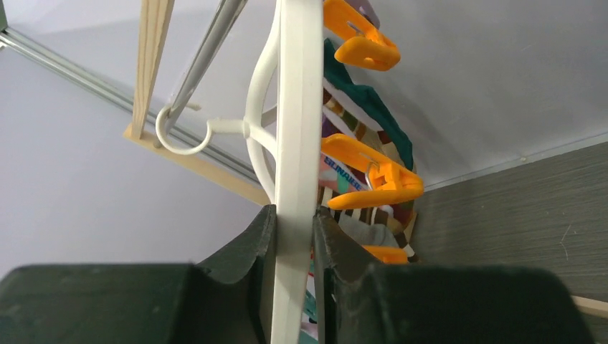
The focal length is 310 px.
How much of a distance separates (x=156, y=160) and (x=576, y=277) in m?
0.85

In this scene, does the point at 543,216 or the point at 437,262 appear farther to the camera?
the point at 437,262

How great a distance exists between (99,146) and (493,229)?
0.87m

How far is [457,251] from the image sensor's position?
1.963ft

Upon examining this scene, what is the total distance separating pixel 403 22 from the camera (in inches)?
17.76

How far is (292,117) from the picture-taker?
4.66 inches

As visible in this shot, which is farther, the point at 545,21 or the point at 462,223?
the point at 462,223

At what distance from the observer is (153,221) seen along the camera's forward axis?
73.9cm

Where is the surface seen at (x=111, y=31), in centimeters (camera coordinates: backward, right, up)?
(-63.9, -39.3, 30.0)

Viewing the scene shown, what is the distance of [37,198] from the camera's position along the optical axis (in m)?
0.64

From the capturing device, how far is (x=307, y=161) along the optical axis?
0.402ft

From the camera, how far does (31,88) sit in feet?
2.30

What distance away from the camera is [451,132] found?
60.0 cm

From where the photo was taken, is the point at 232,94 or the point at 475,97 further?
the point at 232,94

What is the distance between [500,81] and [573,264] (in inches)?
11.47

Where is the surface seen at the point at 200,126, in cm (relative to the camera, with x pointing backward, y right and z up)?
(-81.7, -26.3, 13.0)

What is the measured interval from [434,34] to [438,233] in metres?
0.40
